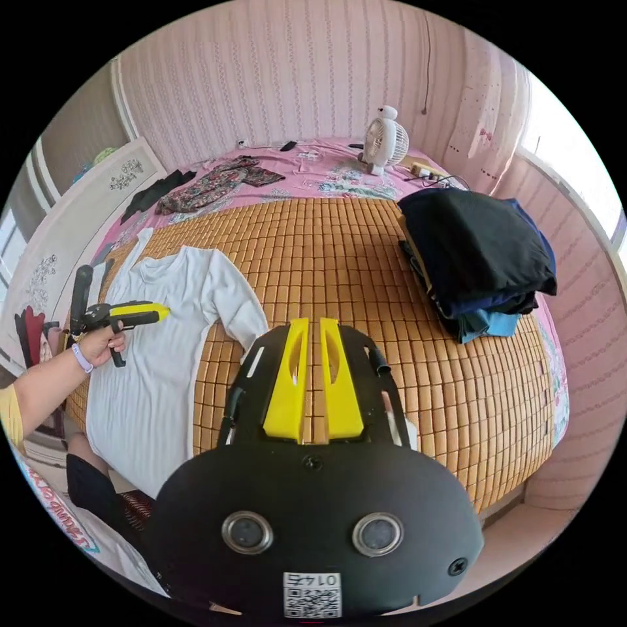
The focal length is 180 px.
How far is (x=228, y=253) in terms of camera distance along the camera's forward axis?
40.2 centimetres

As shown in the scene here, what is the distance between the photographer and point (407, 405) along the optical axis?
0.24m

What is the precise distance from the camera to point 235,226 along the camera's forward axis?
451 mm

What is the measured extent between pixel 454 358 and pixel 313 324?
258mm

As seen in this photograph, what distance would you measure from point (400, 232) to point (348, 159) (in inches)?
23.46

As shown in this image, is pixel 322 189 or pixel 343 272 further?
pixel 322 189

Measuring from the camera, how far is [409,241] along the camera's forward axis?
1.037 feet

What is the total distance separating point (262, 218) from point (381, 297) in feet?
1.28

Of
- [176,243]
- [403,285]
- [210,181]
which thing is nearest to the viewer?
[403,285]

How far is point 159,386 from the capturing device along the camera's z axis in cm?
26.6

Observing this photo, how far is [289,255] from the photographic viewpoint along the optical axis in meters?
0.38

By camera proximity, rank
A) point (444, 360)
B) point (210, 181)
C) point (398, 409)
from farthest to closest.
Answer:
point (210, 181), point (444, 360), point (398, 409)

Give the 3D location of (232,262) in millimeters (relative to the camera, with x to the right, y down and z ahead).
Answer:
(-188, -131, 385)

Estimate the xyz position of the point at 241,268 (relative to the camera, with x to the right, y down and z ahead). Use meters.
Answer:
(-0.162, -0.115, 0.377)

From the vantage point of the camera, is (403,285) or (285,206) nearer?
(403,285)

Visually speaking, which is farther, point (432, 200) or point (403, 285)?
point (403, 285)

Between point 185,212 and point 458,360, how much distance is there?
964mm

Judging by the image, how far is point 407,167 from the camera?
590mm

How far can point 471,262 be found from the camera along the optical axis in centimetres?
17.3

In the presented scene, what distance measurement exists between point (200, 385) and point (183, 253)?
0.37m

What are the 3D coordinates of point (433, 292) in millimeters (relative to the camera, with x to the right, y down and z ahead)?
(180, -41, 243)

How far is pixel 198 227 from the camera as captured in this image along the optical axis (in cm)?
48.0

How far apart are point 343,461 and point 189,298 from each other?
431 mm
